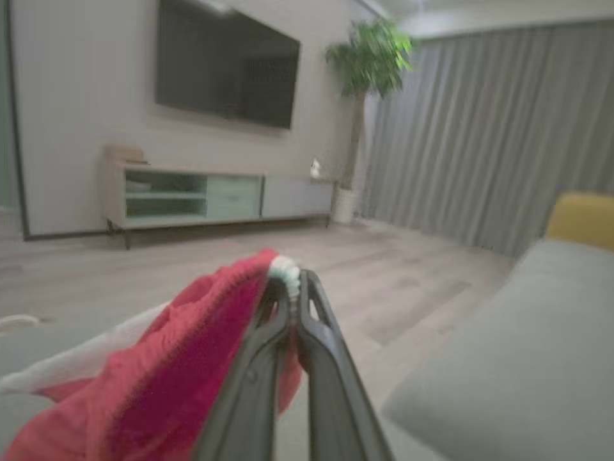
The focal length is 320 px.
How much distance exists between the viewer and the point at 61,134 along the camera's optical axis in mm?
1775

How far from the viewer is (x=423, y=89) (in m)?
3.627

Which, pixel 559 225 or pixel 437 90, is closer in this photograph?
pixel 559 225

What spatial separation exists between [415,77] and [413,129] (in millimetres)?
547

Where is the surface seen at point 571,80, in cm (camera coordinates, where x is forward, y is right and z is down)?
(280.6, 224.8, -127.5)

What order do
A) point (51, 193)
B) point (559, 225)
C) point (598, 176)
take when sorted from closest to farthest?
point (51, 193)
point (559, 225)
point (598, 176)

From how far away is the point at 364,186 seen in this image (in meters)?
4.133

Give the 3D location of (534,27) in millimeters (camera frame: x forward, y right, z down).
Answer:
(2963, 2027, -1806)

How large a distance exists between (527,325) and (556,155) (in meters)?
2.898

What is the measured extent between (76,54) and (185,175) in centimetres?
88.1

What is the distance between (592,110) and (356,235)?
2.190m

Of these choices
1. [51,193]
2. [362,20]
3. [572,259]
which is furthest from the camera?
[362,20]

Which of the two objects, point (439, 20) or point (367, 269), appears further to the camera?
point (439, 20)

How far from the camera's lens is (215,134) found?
8.168 feet

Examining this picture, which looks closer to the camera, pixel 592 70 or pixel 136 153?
pixel 136 153

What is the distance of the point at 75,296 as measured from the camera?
4.118 feet

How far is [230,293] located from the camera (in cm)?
10.0

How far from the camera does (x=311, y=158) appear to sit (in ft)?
10.828

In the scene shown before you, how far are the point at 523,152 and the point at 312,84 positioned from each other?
2.062m

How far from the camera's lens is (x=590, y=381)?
50.9cm

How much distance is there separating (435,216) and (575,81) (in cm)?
161.0

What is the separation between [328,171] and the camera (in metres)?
3.541

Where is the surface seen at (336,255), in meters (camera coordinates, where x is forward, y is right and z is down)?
(2.335, 0.214, 0.185)
